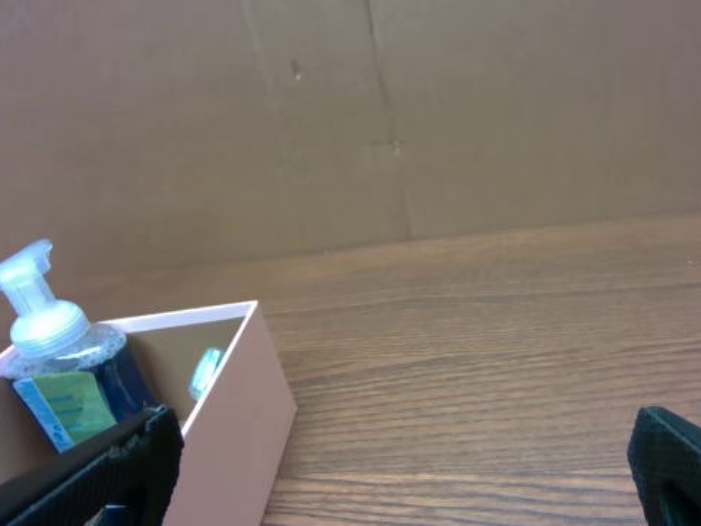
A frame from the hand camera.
left/right shift for the pump bottle at (48, 351):
0.23 m left
remaining stroke from the gripper tips to the pump bottle at (48, 351):
0.18 m
